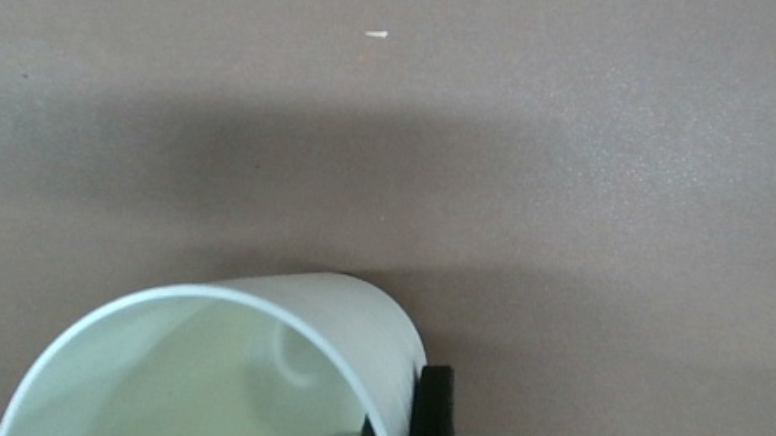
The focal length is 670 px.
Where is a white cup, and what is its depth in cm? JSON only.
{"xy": [183, 377], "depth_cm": 16.6}
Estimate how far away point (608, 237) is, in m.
0.195
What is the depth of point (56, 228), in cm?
19.4
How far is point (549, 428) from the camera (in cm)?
19.5
